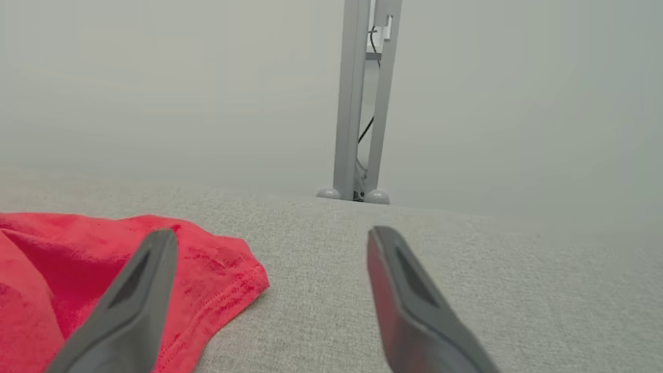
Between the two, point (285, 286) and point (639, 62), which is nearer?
point (285, 286)

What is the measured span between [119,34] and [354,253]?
534mm

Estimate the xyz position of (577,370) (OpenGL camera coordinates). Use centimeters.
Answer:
(13.3, -10.1, -27.3)

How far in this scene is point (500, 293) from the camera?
33.3 centimetres

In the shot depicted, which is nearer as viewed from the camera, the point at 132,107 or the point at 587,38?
the point at 587,38

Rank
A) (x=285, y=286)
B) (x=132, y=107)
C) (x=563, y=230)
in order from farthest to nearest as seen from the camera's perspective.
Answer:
(x=132, y=107)
(x=563, y=230)
(x=285, y=286)

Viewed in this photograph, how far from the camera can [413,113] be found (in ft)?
2.33

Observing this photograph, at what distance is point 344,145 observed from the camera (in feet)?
2.42

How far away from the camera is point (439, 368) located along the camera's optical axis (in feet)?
0.23

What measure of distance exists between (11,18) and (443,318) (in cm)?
82.6

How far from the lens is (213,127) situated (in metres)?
0.73

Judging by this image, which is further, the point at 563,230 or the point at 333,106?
the point at 333,106

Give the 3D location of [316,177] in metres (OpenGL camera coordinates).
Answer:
(-0.027, 0.014, -0.758)

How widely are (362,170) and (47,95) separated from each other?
52.3 centimetres

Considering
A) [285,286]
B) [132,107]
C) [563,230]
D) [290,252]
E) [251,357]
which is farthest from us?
[132,107]

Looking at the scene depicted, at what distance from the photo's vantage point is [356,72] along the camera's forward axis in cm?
69.0

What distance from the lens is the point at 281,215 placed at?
416 mm

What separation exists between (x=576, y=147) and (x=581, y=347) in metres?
0.48

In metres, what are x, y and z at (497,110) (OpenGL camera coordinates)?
(0.225, 0.105, -0.695)

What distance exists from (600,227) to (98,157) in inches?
31.24

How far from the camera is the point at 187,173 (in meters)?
0.77

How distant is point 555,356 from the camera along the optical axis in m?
0.28

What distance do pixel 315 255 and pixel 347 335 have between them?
88mm
